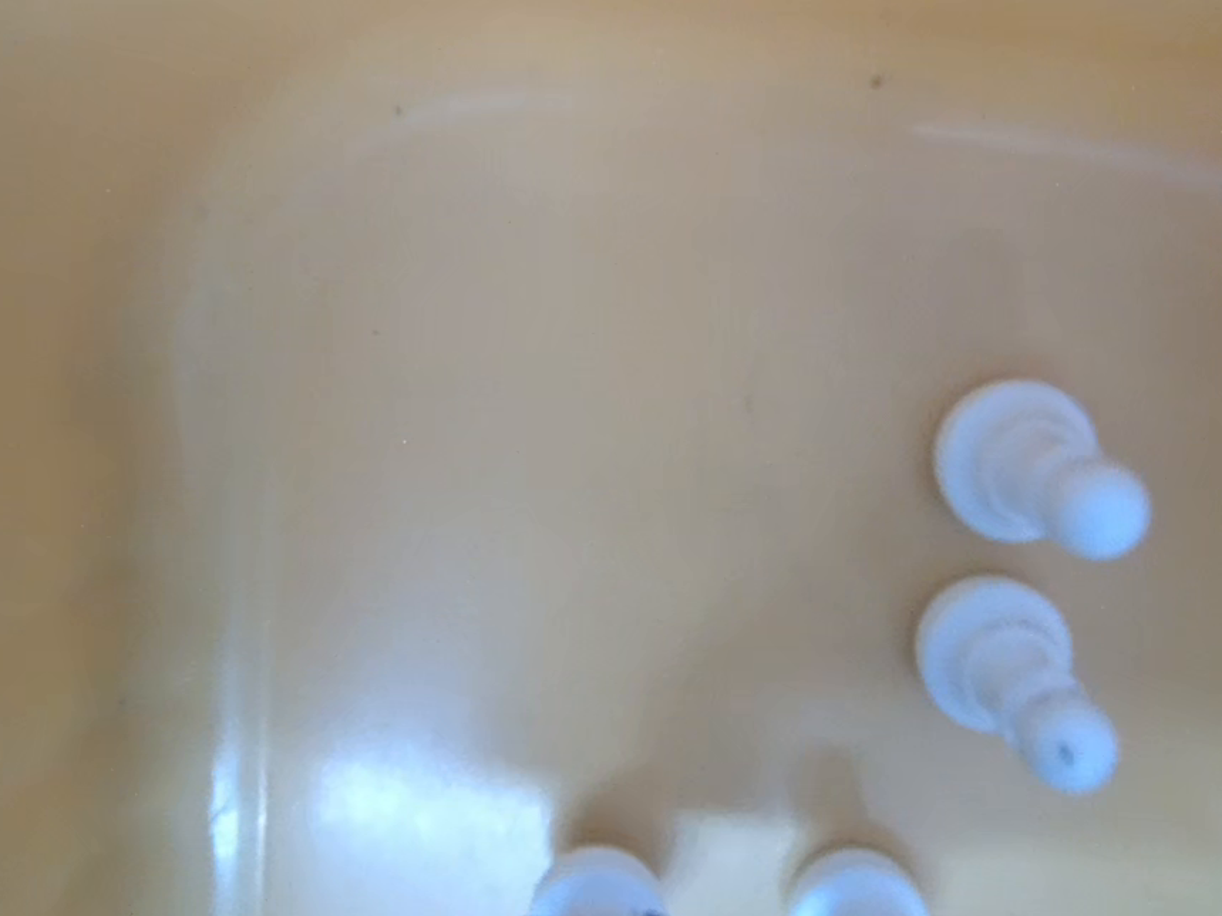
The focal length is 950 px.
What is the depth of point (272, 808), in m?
0.114
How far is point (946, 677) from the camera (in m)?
0.101
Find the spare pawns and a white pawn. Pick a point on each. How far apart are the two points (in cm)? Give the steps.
Spare pawns: pixel (1032, 475), depth ≈ 9.1 cm
White pawn: pixel (593, 892), depth ≈ 10.8 cm
Offset across the image ≈ 6.1 cm
Depth offset = 10.8 − 9.1 = 1.7 cm
Distance = √(offset across the image² + depth offset²) = √(6.1² + 1.7²) = 6.3 cm
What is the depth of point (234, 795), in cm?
11.4
